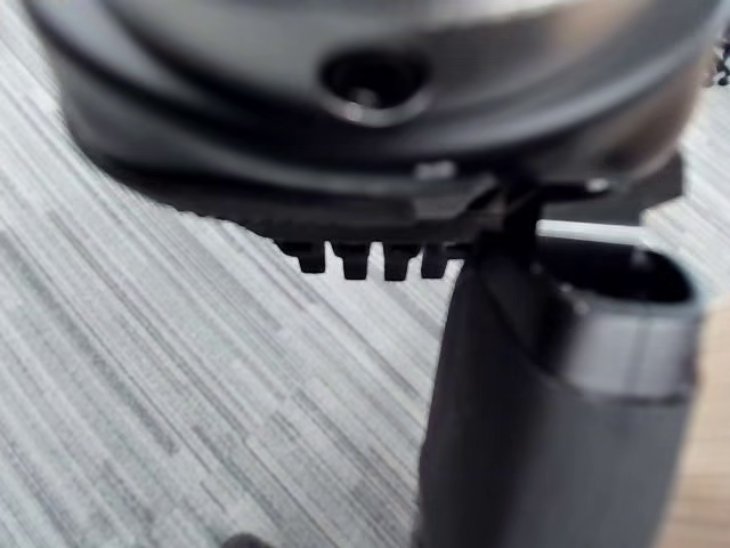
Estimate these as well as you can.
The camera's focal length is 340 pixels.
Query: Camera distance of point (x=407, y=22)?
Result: 1.5 inches.
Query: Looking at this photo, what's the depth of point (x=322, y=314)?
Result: 24.1 inches.
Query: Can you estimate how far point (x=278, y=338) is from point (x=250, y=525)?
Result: 10.2 inches.
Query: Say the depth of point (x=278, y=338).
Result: 22.5 inches.
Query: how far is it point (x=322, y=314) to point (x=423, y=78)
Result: 23.0 inches.
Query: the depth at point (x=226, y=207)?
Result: 2.1 inches.
